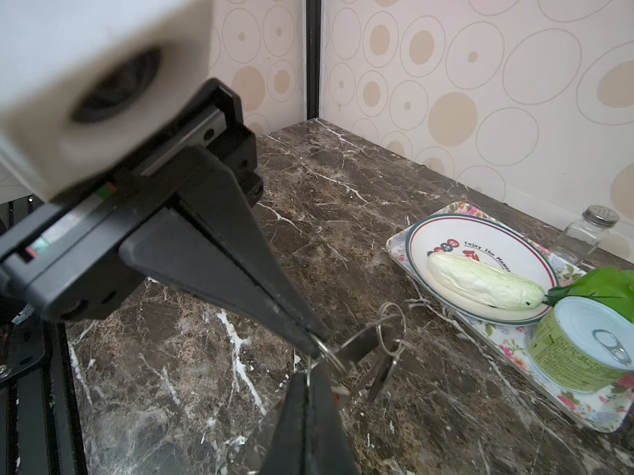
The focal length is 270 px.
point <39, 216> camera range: 80 mm.
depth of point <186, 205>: 91 mm.
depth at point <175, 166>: 93 mm.
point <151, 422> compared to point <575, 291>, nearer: Point <151, 422>.
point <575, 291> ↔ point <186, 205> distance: 407 mm.
